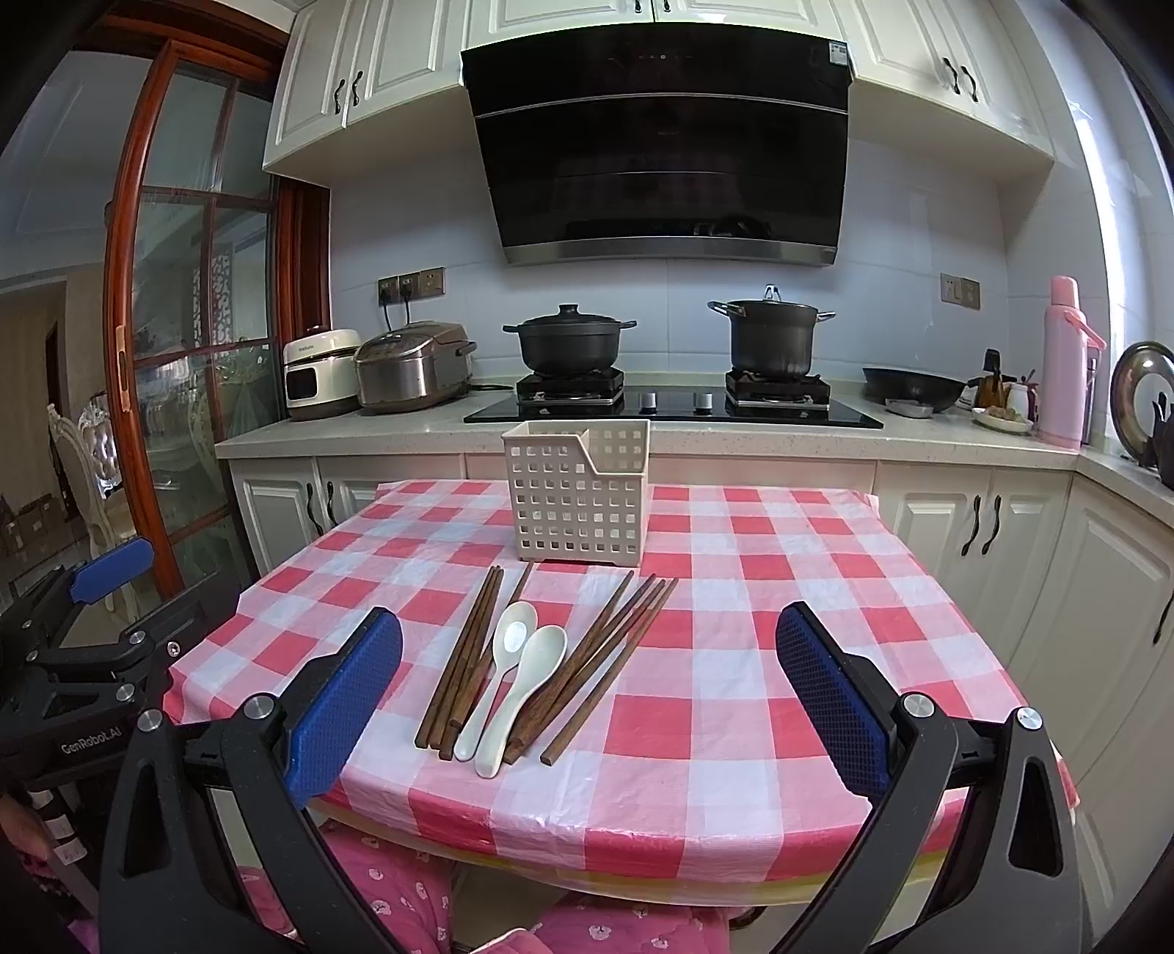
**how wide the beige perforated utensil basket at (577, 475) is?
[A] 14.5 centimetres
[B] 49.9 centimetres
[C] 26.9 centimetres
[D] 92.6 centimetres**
A

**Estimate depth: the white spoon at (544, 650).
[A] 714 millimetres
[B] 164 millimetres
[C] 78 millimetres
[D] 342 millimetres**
D

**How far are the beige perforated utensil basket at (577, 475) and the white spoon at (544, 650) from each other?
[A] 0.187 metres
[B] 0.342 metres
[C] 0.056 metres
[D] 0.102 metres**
A

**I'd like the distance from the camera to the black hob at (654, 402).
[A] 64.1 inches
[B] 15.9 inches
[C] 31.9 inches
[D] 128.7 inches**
C

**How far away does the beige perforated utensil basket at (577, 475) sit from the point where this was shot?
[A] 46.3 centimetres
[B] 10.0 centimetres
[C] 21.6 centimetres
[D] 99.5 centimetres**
A

